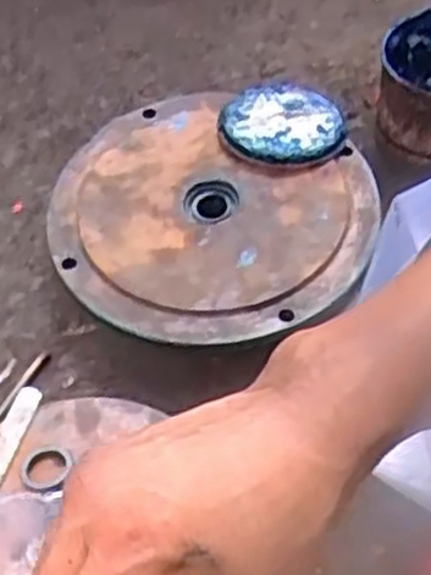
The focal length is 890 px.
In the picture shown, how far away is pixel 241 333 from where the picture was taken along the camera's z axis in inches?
28.95

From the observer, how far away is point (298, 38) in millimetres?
1000

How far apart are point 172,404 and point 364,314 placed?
444 mm

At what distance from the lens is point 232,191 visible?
32.22 inches

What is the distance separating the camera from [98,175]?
83.9 centimetres

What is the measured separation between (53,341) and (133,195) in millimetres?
151

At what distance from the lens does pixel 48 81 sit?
1.013 m

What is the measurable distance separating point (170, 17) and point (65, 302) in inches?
15.67

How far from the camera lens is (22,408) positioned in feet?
2.309

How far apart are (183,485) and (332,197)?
0.560m

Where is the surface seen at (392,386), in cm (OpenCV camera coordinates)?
(6.4, 3.6, 32.1)

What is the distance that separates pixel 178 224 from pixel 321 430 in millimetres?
517

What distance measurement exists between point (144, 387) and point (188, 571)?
1.679ft

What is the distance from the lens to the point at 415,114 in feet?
2.811

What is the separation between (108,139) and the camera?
2.827 ft

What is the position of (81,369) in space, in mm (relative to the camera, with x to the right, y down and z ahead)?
(-120, 74, 793)

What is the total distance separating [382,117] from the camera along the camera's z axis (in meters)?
0.895

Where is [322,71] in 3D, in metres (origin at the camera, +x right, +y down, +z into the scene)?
(0.113, -0.226, 0.973)

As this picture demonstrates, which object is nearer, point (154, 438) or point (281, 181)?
point (154, 438)
